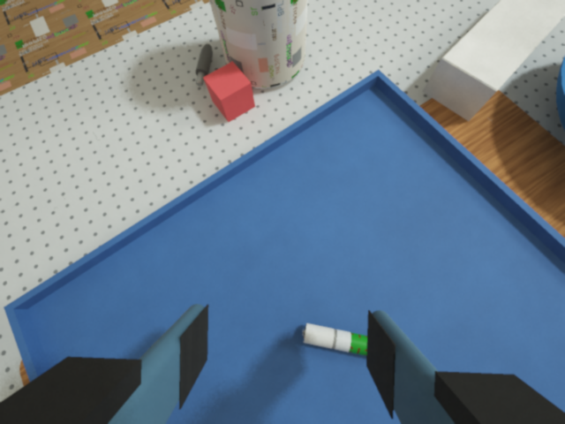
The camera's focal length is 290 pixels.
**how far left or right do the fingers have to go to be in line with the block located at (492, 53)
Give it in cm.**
Just about 13.9 centimeters right.

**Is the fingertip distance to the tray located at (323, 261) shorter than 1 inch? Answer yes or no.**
No.

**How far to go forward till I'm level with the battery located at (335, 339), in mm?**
It's 38 millimeters.

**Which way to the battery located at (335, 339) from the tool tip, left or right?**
Easy: right.

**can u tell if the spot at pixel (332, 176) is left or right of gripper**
Right, no doubt.

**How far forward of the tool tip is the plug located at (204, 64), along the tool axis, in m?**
It's 0.114 meters.

